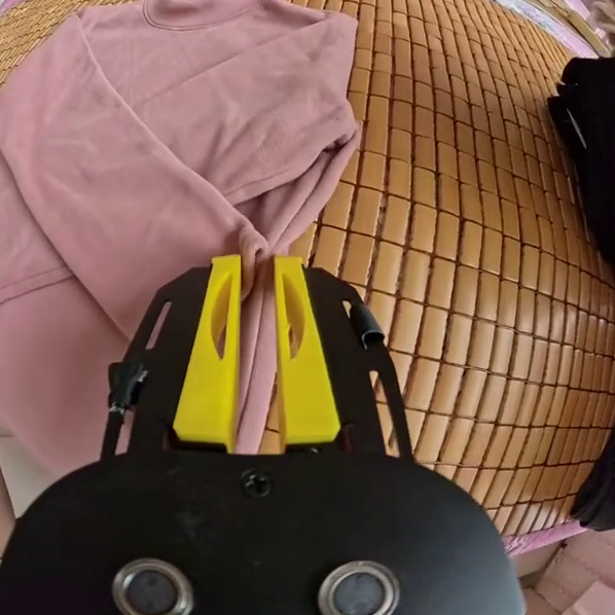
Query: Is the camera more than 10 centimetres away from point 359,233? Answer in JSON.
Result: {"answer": true}
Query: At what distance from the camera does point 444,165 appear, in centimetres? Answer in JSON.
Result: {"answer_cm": 23.7}
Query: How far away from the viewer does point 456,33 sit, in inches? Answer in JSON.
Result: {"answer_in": 10.7}
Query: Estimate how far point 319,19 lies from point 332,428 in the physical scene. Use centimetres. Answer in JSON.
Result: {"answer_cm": 38.1}
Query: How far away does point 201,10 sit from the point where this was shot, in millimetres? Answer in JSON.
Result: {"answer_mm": 209}
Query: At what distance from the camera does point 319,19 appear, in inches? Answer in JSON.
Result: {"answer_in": 8.7}
